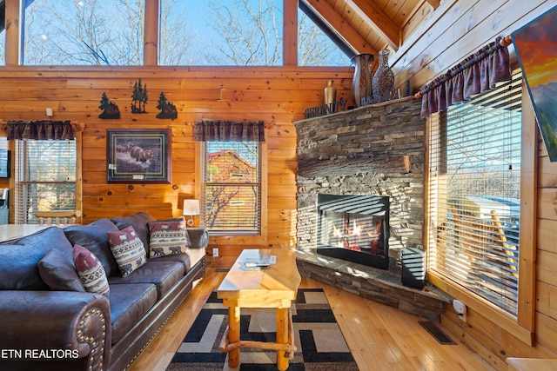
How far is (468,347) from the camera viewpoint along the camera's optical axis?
2006 mm

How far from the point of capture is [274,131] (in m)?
3.85

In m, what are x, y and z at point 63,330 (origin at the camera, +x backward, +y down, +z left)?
(-1.16, 0.68, 1.00)

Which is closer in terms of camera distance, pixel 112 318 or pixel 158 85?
pixel 112 318

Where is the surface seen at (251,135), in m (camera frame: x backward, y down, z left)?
(-3.76, -0.75, 0.41)

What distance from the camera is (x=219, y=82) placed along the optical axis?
12.7 feet

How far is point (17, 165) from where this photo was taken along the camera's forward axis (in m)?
3.88

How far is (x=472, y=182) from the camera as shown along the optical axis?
2080mm

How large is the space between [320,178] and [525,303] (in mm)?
2383

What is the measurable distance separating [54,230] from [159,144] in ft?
6.99

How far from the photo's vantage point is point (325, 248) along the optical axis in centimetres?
353

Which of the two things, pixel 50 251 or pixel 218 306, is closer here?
pixel 50 251

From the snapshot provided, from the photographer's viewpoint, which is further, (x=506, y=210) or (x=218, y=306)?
(x=218, y=306)

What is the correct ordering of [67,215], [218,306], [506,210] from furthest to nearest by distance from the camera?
[67,215], [218,306], [506,210]

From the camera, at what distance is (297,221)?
151 inches

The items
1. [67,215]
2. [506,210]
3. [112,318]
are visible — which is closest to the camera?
[112,318]

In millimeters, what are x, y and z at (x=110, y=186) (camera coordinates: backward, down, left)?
(-3879, 14, 2615)

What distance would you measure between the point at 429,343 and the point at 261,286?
151 centimetres

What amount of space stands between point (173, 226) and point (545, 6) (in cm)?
358

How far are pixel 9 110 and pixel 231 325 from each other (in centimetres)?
490

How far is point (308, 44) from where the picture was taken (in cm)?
394

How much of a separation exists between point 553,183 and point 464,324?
1324 mm

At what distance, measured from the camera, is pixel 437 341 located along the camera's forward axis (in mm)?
2066
